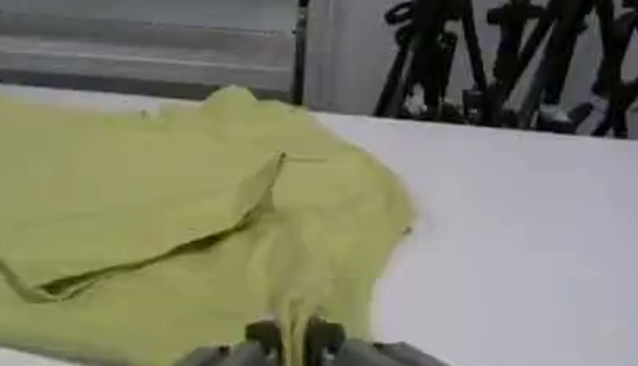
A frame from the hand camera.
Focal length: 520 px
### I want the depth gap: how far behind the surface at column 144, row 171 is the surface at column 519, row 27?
646mm.

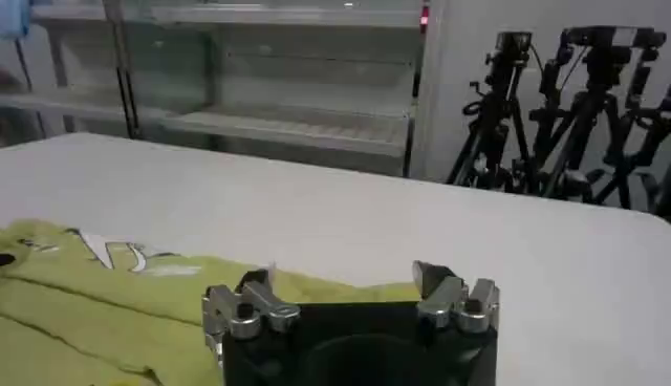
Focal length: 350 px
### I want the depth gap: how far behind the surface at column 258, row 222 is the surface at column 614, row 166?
649mm.

